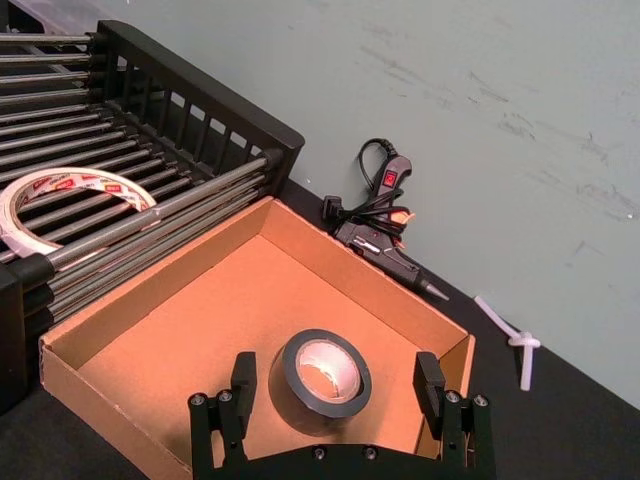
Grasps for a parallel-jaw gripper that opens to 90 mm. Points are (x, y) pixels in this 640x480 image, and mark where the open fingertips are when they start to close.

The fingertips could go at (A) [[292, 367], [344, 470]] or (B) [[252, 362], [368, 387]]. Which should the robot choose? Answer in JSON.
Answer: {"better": "B", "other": "finger_hits_object"}

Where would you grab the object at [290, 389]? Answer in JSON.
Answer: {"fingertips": [[265, 346], [365, 431]]}

